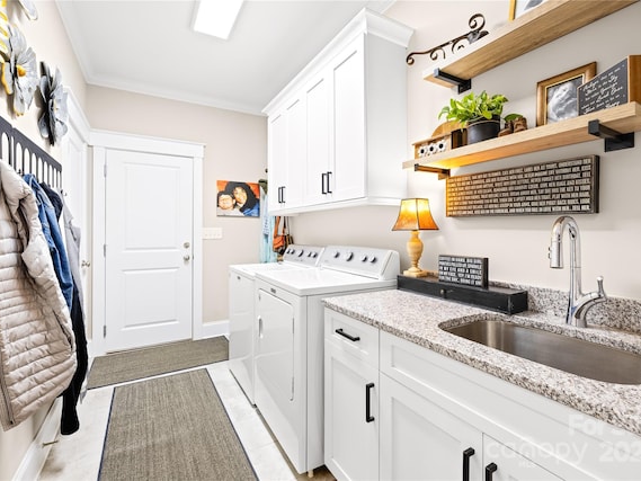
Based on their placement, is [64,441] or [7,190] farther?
[64,441]

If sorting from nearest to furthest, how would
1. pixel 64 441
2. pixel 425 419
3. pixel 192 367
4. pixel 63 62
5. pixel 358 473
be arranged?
pixel 425 419
pixel 358 473
pixel 64 441
pixel 63 62
pixel 192 367

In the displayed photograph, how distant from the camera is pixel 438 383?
3.33ft

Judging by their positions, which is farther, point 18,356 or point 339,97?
point 339,97

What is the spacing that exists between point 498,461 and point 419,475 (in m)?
0.35

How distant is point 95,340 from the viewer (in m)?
3.29

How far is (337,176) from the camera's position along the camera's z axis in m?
2.11

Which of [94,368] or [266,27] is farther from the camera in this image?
[94,368]

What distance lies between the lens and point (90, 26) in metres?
2.51

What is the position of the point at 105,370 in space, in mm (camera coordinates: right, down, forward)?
(-1815, 1093, 2943)

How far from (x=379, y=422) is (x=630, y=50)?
1542 mm

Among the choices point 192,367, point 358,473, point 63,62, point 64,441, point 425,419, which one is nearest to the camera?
point 425,419

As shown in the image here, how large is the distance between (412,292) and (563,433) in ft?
3.39

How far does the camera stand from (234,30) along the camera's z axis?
2.54 meters

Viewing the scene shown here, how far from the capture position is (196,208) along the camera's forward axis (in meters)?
3.71

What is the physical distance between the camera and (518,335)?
1283mm

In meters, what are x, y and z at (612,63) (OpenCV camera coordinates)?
(1.01, -0.61, 1.19)

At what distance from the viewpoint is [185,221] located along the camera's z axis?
3671 millimetres

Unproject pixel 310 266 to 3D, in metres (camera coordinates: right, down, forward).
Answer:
(-0.08, 0.20, 2.67)

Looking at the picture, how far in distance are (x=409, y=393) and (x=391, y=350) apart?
0.15 m

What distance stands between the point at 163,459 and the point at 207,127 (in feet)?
10.2

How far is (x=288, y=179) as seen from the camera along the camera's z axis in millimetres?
2743

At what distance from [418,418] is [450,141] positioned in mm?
1162
